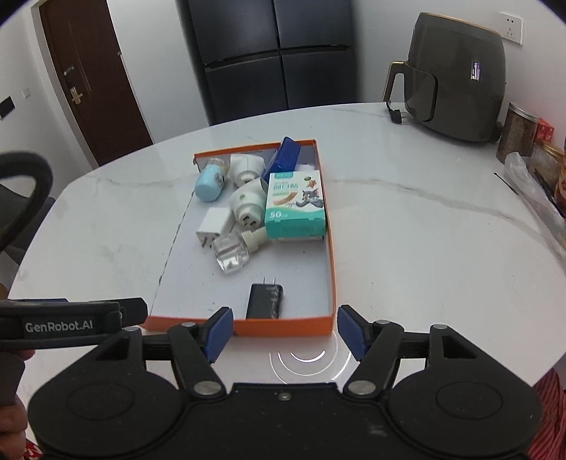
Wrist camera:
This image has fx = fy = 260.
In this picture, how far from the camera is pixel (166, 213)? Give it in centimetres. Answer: 43.6 centimetres
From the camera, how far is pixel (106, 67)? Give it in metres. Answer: 1.469 metres
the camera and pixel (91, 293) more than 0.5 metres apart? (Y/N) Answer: N
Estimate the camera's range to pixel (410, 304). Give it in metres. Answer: 0.276 metres
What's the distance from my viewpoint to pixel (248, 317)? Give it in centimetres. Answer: 26.7 centimetres
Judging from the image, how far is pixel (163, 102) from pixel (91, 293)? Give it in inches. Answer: 48.6 inches
